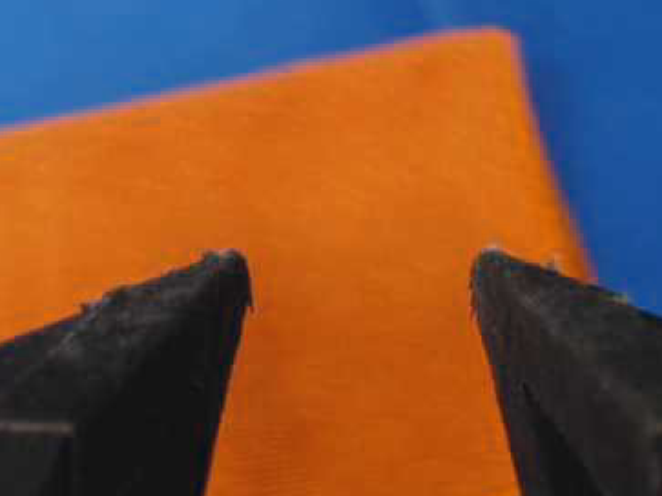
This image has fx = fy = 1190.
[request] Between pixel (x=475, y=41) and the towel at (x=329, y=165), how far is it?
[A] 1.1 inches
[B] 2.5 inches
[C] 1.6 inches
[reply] B
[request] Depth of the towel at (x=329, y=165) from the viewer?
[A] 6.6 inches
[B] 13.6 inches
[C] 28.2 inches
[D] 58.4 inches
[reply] B
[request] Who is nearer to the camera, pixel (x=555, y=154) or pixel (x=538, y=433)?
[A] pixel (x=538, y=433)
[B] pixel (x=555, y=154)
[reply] A
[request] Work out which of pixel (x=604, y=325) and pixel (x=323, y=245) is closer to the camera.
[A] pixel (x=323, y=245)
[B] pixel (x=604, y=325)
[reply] B
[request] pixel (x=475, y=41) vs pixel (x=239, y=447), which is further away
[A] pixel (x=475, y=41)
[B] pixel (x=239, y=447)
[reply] A
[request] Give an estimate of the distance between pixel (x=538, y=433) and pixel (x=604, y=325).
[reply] 0.7 inches
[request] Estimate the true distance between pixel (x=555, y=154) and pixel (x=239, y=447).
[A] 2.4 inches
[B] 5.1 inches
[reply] B
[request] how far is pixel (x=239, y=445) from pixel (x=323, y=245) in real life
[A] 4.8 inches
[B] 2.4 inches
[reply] B
